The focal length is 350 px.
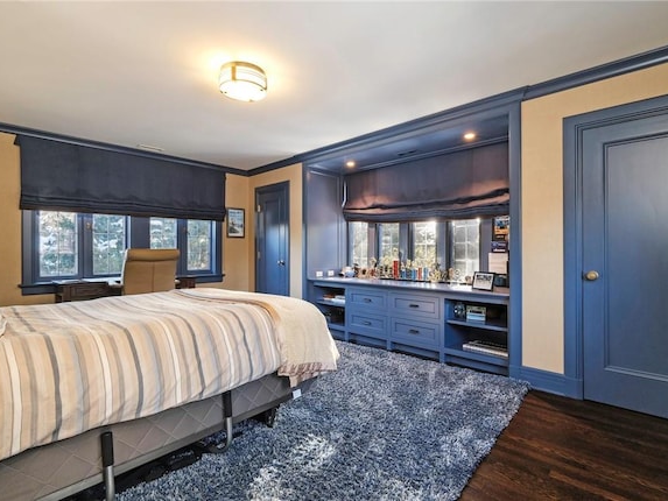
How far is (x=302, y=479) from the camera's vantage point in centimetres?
165

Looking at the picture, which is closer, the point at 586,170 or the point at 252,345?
the point at 252,345

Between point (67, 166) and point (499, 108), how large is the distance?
454cm

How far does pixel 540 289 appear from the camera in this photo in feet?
9.27

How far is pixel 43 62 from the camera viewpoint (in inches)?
91.4

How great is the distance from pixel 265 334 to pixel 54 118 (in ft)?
10.6

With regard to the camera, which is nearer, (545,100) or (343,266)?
(545,100)

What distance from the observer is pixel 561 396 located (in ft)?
8.82

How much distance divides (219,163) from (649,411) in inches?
210

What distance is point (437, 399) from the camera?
102 inches

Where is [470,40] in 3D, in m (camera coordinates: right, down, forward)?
(0.84, -1.30, 2.18)

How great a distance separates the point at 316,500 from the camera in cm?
152

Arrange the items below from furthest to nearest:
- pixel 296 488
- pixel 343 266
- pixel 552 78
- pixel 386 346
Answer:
1. pixel 343 266
2. pixel 386 346
3. pixel 552 78
4. pixel 296 488

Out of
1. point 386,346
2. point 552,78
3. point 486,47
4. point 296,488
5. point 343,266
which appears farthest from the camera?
point 343,266

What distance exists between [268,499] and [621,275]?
2684 mm

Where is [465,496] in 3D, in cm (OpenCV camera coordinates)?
(59, 111, 158)

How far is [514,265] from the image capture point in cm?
295

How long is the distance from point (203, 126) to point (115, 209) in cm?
166

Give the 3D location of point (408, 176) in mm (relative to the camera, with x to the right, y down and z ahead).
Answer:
(940, -940, 4448)

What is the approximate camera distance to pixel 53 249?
152 inches

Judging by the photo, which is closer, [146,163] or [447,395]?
[447,395]

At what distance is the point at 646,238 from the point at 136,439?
3.27m

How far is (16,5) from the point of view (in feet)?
5.88
